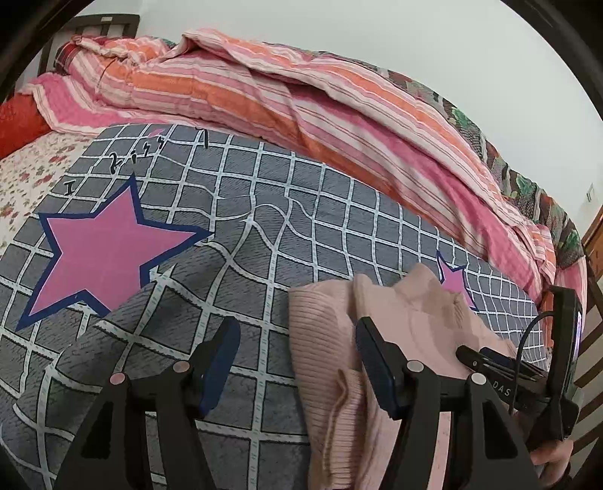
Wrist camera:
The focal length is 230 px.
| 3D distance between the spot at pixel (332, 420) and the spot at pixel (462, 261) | 37 cm |
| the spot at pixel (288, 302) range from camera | 18 cm |
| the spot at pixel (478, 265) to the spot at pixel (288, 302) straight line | 39 cm |
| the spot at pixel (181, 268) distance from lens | 13 cm |
